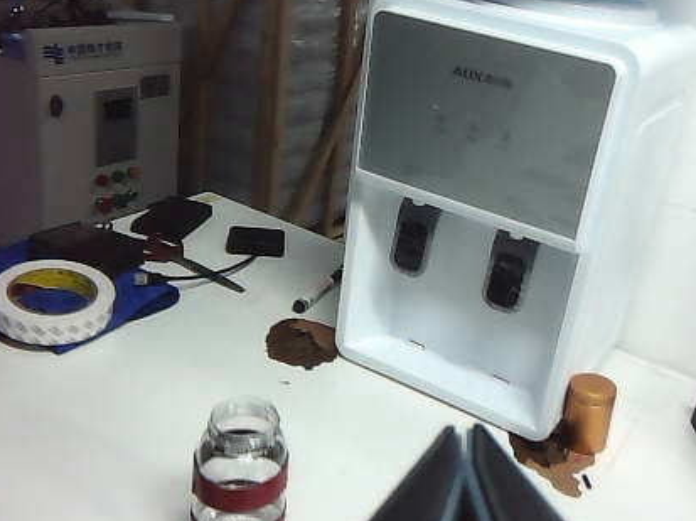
is the short brown cylinder over 3 cm wide
(Y/N)

Y

how long is the thing, the short brown cylinder
I need it in cm. Digits only.

7.8

Compare the depth of the bottle @ x=240, y=461 and the tape roll @ x=22, y=322. Which is farther?

tape roll

